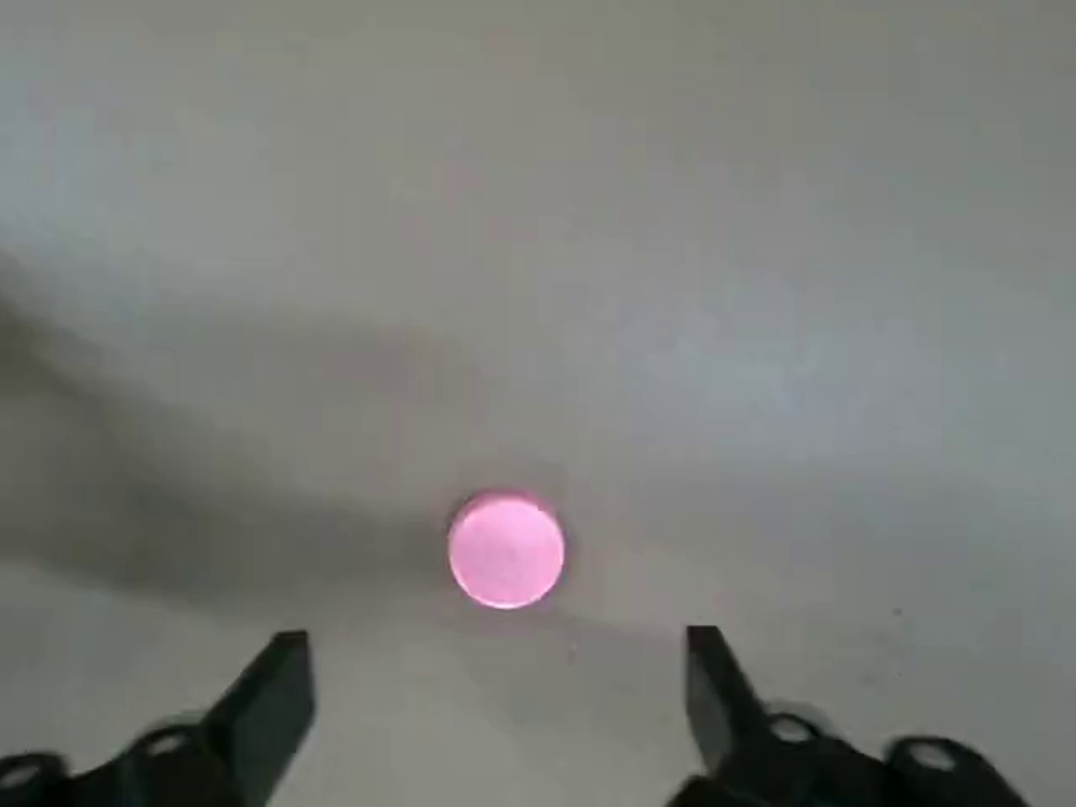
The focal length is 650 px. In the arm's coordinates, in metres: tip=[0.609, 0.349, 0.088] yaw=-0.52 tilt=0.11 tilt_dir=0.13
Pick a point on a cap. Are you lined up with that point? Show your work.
Cap: pixel (506, 545)
Spot straight below the gripper: (498, 551)
Gap right in the picture ≈ 0.003 m
Gap up in the picture ≈ 0.002 m
Picture right, in the arm's axes = (cos(yaw), sin(yaw)) = (cos(-0.52), sin(-0.52)) = (0.868, -0.497)
Picture up, in the arm's axes = (-sin(yaw), cos(yaw)) = (0.497, 0.868)
Move = gap right × picture right + gap up × picture up = 0.003 × (0.868, -0.497) + 0.002 × (0.497, 0.868) = (0.004, 0.000) m
New position = tip + move = (0.609, 0.349) + (0.004, 0.000) = (0.613, 0.349) m
Length of the move = √(0.004² + 0.000²) = 0.004 m
Lined up (within 0.02 m)? 0.004 < 0.02, so yes
